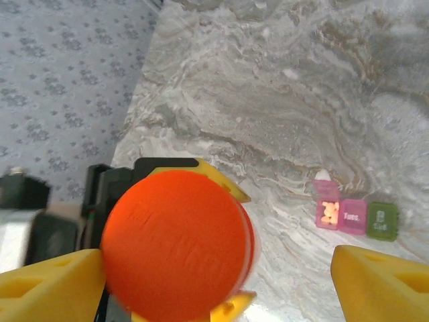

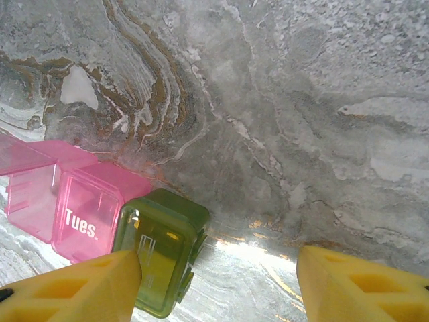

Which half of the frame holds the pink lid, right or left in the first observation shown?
right
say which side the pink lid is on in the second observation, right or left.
left
